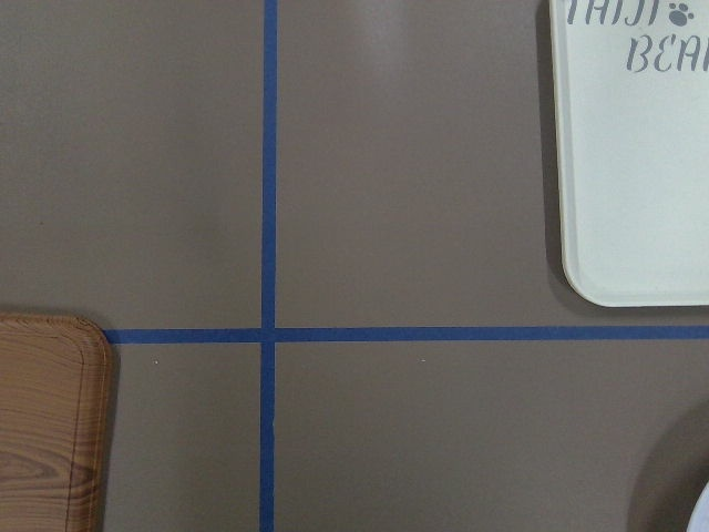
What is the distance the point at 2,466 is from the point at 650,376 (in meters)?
0.463

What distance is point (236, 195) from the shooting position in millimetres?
379

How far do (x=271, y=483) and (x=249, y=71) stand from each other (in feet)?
0.991

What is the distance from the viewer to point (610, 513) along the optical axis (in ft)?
1.217

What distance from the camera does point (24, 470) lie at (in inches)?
13.72

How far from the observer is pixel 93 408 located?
35.5cm

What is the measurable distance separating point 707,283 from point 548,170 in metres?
0.145

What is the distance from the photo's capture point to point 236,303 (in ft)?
1.225

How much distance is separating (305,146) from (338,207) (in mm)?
52

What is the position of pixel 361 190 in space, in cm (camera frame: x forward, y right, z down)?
(38.3, 0.5, -5.8)

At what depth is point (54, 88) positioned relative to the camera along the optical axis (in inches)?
14.95

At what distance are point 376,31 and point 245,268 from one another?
0.206 meters

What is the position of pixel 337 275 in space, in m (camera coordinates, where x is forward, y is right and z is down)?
(0.377, -0.013, 0.005)

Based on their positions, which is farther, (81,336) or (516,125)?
(516,125)

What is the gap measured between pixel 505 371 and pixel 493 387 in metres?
0.014

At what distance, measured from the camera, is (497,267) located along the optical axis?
382 millimetres

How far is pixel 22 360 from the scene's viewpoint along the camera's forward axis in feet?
1.163

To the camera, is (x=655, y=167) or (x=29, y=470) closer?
(x=29, y=470)

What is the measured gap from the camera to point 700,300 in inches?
15.03

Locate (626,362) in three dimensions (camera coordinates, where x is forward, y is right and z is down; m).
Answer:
(0.380, 0.201, 0.070)
